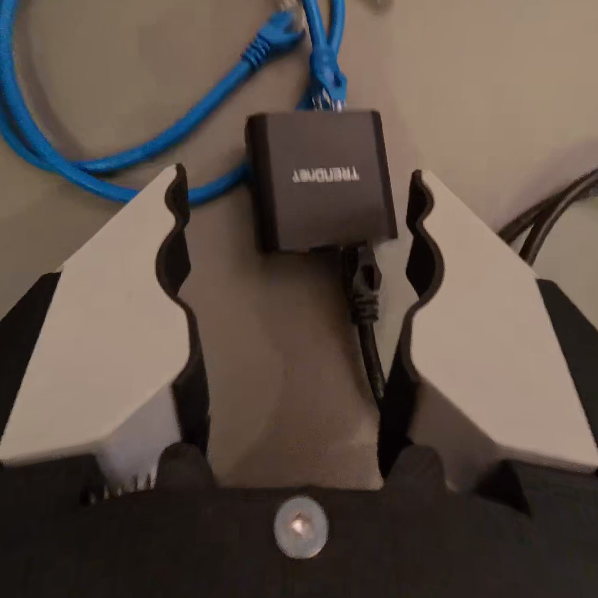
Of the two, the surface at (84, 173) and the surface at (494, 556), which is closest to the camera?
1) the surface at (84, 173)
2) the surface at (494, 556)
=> 2
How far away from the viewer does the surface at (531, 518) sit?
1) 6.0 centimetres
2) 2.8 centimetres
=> 1
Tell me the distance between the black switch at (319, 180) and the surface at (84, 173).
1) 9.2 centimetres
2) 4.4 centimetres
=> 1
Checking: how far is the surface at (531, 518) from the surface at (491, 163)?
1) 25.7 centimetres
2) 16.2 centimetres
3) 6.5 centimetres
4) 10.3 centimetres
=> 2
